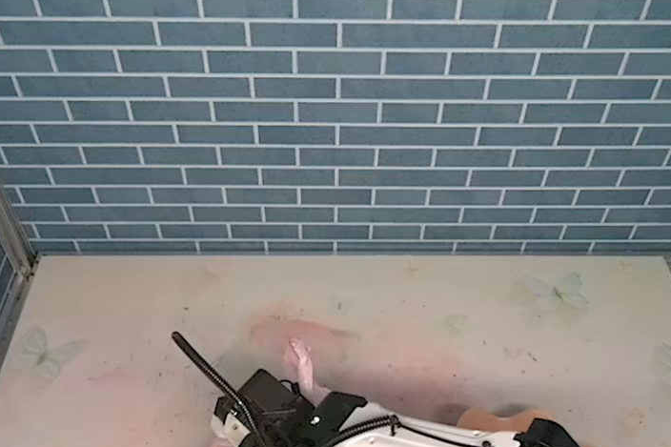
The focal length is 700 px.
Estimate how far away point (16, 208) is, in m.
1.189
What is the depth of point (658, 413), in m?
1.047
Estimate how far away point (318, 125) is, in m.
1.068
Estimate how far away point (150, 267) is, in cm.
123.4
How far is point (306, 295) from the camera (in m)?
1.186
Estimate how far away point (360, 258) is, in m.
1.235
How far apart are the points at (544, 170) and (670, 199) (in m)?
0.234
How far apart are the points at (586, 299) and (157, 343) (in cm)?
71.4
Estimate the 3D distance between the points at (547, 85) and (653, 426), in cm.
52.2
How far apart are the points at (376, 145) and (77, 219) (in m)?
0.530
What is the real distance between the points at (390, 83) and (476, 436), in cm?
60.0
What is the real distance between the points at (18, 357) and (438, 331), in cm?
66.9
